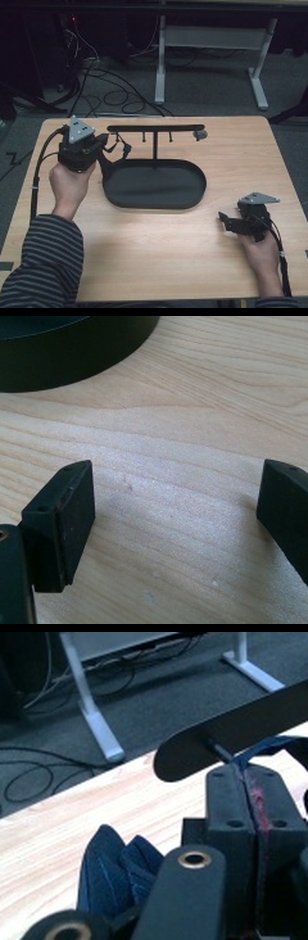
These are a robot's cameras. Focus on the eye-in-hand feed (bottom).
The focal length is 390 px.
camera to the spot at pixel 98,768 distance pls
57.1 inches
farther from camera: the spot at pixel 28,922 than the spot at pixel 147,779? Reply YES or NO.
NO
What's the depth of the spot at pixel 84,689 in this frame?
62.5 inches
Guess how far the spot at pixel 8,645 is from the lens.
67.2 inches
